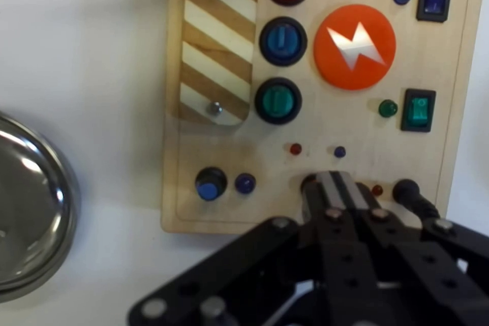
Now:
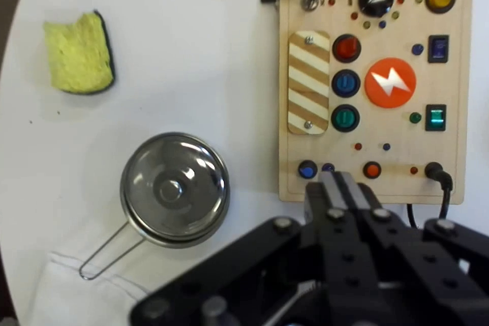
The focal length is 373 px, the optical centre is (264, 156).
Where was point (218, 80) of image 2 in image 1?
[65, 14]
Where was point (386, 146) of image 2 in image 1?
[339, 151]
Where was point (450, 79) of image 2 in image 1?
[447, 51]
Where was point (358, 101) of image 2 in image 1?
[301, 74]
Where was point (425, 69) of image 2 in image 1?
[410, 31]
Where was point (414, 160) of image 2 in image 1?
[379, 175]
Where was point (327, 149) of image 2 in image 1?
[245, 151]
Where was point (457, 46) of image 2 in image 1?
out of view
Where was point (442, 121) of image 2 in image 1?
[427, 117]
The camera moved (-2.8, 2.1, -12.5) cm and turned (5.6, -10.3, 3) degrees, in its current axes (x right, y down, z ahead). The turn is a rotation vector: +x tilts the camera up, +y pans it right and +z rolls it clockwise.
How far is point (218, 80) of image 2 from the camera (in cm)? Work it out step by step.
In image 1: (65, 14)
Lens distortion: small
Corrected for the turn = (65, 14) rotated by (-5.6, 10.3, -3) degrees = (143, 71)
Parallax in x = 143 - 218 = -75 px
Pixels from centre = 143 - 264 = -121 px
Depth = (focal length * move right - pixels from centre * move ahead) / parallax = (373 * (-2.8) - (-121) * (-12.5)) / (-75) = (-1044.4 - 1512.5) / (-75) = -2556.9 / (-75) = 34.1 cm
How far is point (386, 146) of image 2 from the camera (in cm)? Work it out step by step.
In image 1: (339, 151)
Lens distortion: small
Corrected for the turn = (339, 151) rotated by (-5.6, 10.3, -3) degrees = (413, 182)
Parallax in y = 182 - 146 = 36 px
Pixels from centre = 182 - 156 = 26 px
Depth = (focal length * move down - pixels from centre * move ahead) / parallax = (373 * 2.1 - 26 * (-12.5)) / 36 = (783.3 - (-325)) / 36 = 1108.3 / 36 = 30.8 cm
